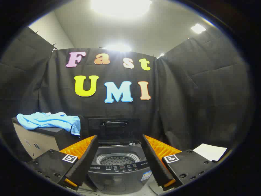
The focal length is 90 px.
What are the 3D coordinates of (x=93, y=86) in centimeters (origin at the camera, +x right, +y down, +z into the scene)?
(-46.9, -17.9, 106.6)

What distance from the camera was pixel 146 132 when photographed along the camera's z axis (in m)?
1.15

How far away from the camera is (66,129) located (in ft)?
0.90

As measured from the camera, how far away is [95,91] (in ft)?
3.48

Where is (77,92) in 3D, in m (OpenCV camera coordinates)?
(-0.665, -0.080, 0.972)

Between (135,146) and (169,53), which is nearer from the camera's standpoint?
(135,146)

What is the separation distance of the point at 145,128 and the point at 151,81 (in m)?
0.78

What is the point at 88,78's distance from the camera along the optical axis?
3.487ft

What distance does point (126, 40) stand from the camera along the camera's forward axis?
1.92 metres

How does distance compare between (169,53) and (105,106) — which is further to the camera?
(169,53)

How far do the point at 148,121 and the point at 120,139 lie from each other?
71.0cm

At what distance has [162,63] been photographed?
1.31m

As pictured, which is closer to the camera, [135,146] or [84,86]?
[135,146]

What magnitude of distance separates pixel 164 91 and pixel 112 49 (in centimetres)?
116.4

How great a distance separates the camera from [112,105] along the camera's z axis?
108.8 cm

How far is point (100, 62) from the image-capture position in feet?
3.83

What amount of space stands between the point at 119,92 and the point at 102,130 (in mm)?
701

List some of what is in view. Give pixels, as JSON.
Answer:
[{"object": "dark grey top-loading washing machine", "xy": [116, 174]}, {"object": "cabinet", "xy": [38, 140]}]
